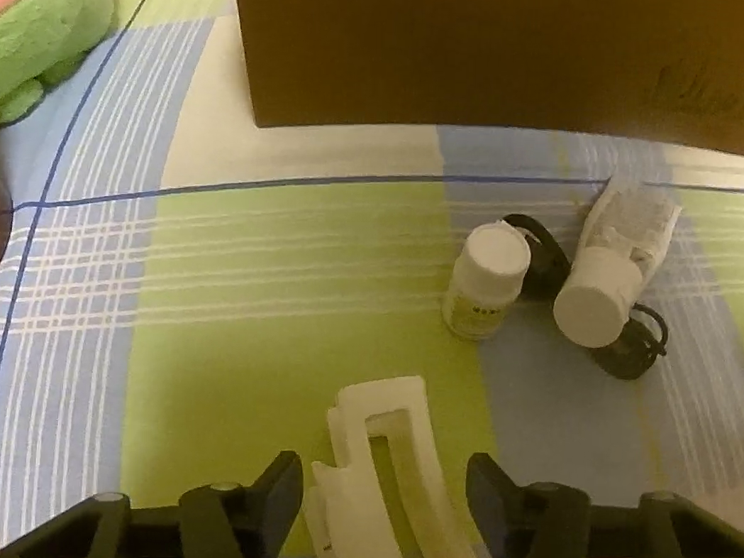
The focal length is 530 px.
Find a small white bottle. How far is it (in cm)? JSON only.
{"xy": [485, 290], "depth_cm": 19.0}
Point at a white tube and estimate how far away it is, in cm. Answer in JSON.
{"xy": [613, 261], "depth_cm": 18.5}
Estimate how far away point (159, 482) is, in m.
0.18
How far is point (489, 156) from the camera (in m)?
0.27
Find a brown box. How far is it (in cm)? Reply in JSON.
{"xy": [513, 62], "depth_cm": 23.5}
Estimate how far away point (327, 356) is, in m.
0.21
